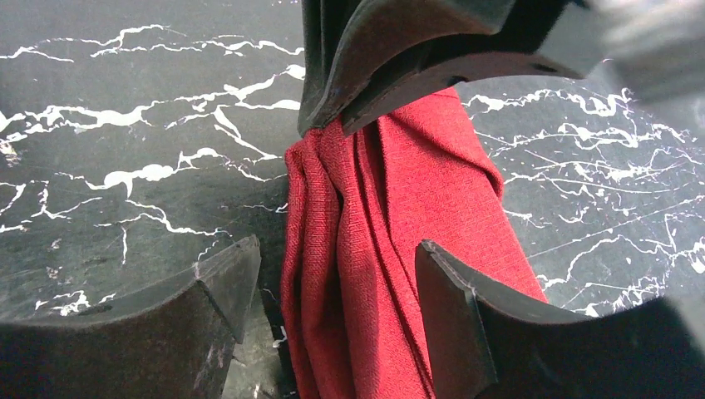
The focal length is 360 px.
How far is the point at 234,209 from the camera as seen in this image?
0.181m

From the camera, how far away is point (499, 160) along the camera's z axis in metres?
0.274

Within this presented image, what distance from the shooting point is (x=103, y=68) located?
0.599ft

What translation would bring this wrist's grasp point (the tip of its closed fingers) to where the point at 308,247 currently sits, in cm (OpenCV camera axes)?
(-1.1, 0.1, 0.1)

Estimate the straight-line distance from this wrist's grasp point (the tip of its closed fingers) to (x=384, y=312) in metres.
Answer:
0.052

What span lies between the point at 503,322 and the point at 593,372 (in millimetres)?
19

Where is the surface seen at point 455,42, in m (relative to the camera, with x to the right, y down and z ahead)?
(0.028, -0.043, 0.097)

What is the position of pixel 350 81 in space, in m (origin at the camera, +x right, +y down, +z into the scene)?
(-0.001, -0.042, 0.124)

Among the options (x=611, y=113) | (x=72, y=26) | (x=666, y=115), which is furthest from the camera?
(x=666, y=115)

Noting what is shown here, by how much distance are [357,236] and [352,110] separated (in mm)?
51

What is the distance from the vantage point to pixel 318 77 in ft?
0.490

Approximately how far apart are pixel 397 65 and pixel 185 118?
126mm

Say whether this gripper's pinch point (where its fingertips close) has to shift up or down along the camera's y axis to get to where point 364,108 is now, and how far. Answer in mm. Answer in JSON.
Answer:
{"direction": "up", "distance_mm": 54}

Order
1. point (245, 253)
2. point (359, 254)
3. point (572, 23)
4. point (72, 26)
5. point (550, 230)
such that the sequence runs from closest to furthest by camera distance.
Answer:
point (572, 23)
point (245, 253)
point (359, 254)
point (72, 26)
point (550, 230)

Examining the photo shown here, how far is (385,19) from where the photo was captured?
87 mm

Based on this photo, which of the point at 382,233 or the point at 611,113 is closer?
the point at 382,233

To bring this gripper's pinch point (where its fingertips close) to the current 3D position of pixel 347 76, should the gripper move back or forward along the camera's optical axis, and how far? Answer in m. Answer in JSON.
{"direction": "back", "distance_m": 0.028}

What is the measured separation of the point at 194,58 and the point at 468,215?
18.6cm

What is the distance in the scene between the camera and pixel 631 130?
37.5cm

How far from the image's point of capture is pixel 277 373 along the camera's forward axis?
16.0 cm

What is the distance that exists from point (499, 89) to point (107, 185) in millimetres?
294

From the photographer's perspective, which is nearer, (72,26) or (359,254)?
(359,254)

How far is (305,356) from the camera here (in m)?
0.160

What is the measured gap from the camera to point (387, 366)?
16.8 centimetres

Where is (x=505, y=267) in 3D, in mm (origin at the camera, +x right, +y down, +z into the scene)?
(93, 39, 218)

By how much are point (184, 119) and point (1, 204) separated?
8.3 cm
